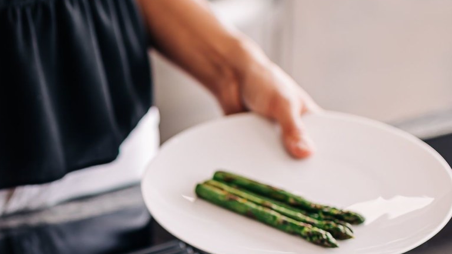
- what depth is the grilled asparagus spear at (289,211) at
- The grilled asparagus spear at (289,211) sits about 133.1 cm away.
